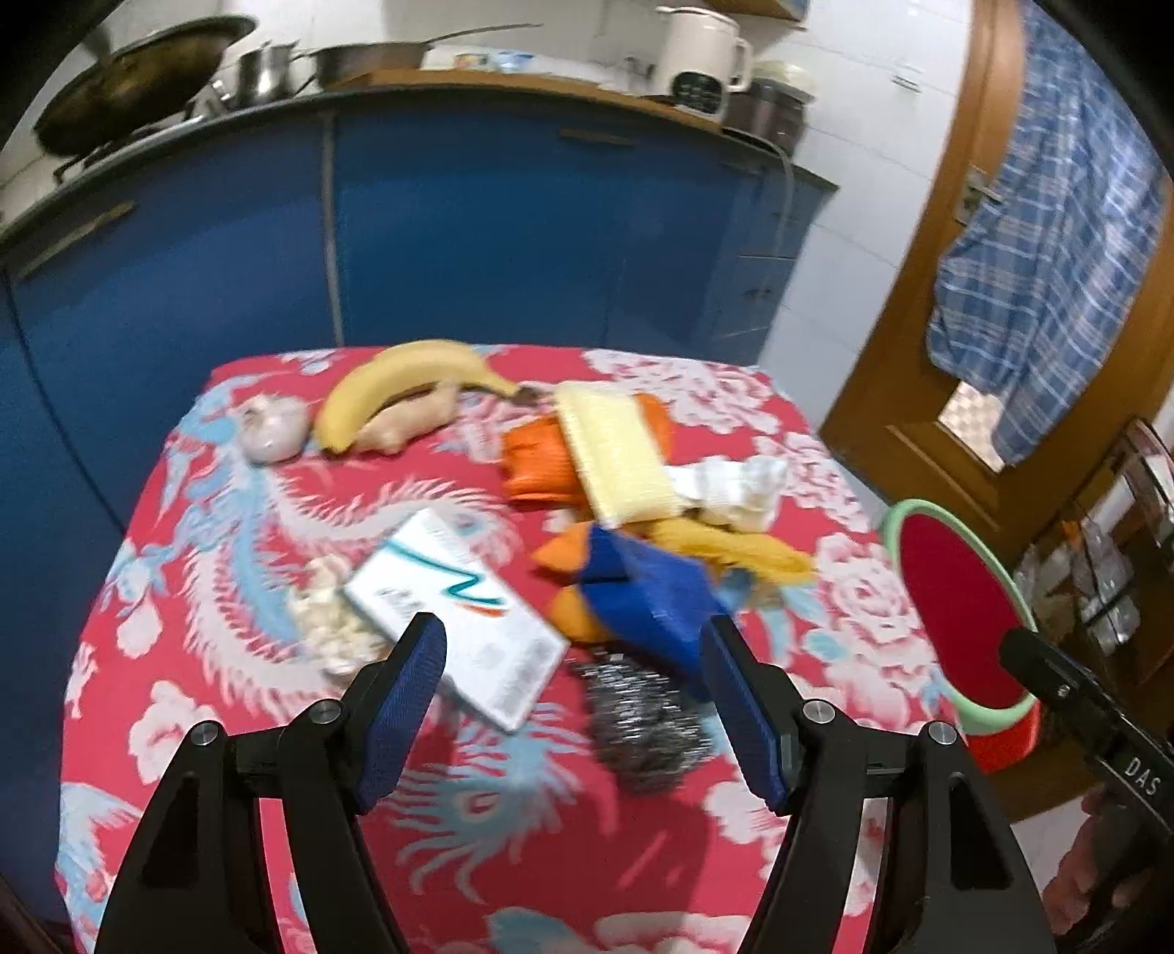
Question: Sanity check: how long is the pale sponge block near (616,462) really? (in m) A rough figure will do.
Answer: 0.09 m

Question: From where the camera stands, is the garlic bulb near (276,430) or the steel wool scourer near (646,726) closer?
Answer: The steel wool scourer

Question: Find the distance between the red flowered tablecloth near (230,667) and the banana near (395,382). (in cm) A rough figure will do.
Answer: 22 cm

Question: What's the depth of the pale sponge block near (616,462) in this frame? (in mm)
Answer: 242 mm

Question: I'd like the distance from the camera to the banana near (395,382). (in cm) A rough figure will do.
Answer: 30 cm

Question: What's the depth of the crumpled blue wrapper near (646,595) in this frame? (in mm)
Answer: 173 mm

